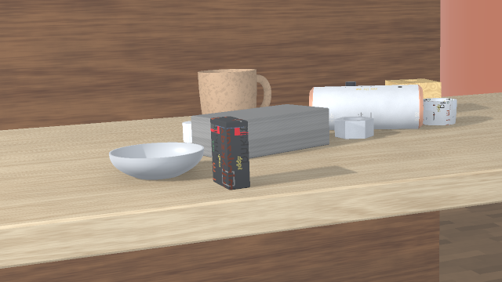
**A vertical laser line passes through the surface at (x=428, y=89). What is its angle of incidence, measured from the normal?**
90 deg.

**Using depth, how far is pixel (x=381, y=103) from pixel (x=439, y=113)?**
0.087 m.

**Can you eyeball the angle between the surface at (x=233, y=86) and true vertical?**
2 deg.

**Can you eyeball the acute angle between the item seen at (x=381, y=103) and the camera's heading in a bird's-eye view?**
80 deg.

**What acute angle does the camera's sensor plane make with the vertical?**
9 deg.

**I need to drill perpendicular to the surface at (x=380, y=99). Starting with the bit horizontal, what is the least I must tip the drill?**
27 deg.

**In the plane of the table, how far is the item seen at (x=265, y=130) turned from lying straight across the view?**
37 deg.

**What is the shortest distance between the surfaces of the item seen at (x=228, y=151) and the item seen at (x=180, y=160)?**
0.022 m.

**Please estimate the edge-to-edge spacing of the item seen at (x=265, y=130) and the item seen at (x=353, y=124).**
0.037 m.

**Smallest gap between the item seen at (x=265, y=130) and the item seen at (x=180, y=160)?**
0.039 m.

